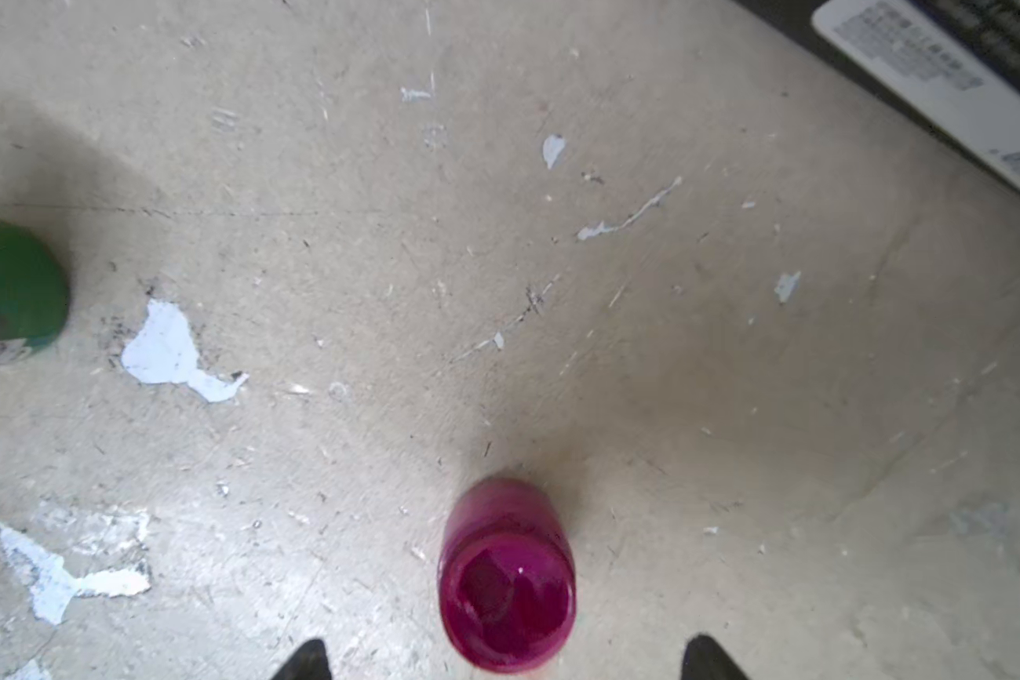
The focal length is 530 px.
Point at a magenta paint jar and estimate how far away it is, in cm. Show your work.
Location: (504, 557)
Edges: (439, 578), (574, 572)
Apparent size = √((574 − 439)² + (578 − 572)²) = 135 px
Real size ≈ 3.0 cm
Depth = focal length × real size / apparent size = 530 × 3.0 / 135 = 11.8 cm
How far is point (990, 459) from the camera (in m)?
0.150
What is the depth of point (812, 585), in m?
0.153
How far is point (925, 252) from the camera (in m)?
0.143
